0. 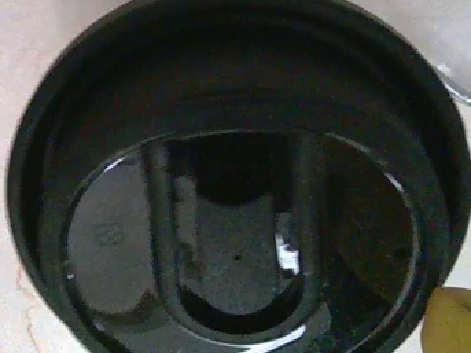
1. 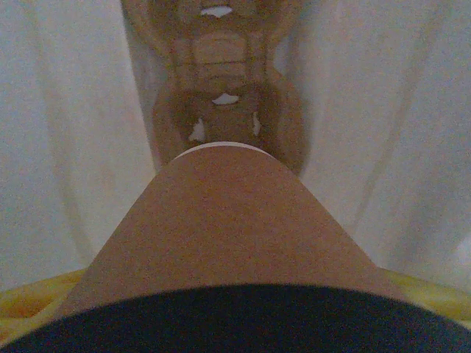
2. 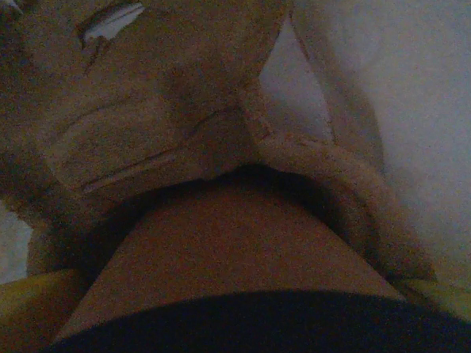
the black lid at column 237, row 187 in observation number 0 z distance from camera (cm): 8.6
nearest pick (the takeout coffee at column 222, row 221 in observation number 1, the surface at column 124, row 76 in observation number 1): takeout coffee at column 222, row 221 in observation number 1
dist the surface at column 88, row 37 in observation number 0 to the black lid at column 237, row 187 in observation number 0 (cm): 3.5
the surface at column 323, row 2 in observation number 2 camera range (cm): 8.8
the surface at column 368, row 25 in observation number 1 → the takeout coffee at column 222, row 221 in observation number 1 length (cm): 22.6
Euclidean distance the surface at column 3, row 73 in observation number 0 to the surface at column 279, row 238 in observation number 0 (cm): 13.2
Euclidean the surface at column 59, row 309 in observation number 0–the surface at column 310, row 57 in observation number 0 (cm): 6.3
